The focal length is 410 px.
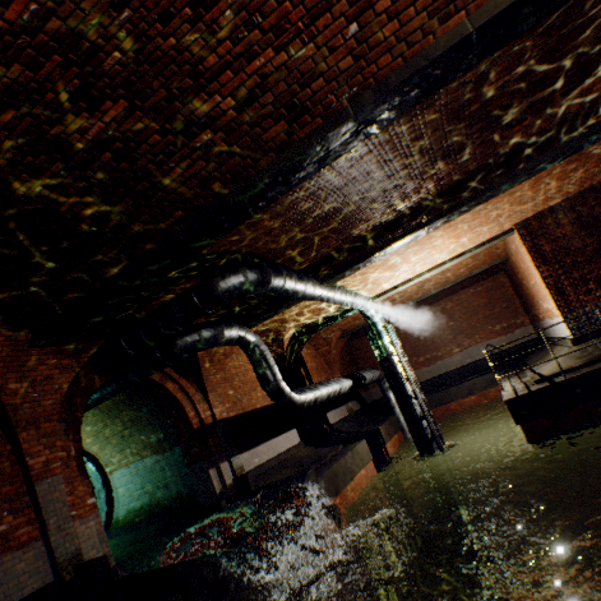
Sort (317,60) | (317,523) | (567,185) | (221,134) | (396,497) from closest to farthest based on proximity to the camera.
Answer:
(317,60) < (221,134) < (317,523) < (567,185) < (396,497)

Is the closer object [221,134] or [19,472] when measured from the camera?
[221,134]

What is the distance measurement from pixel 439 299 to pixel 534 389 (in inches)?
512

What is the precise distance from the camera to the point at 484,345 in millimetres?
21806

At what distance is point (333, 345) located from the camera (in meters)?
19.8

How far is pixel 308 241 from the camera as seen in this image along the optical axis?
27.5 ft

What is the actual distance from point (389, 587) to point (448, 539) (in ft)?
16.7

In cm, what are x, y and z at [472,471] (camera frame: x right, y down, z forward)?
(851, 847, 1942)

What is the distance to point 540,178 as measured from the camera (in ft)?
34.8

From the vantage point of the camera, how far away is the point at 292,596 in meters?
7.50

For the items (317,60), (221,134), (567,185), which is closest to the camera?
(317,60)

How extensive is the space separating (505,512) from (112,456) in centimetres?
1497

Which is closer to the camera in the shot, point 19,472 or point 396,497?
point 19,472

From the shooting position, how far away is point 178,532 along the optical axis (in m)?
10.2

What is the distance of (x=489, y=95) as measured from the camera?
610 centimetres

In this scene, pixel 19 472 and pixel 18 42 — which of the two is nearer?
pixel 18 42

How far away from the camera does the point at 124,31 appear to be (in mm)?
3270

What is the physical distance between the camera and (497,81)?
5.80m

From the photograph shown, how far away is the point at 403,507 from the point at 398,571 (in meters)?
2.84

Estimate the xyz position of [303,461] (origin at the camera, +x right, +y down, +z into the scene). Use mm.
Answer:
(93, 5219, 12714)

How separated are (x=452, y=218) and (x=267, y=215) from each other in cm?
476

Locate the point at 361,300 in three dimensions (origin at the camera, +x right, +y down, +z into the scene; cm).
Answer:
(198, 6, 1319)

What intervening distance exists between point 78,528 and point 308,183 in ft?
22.6
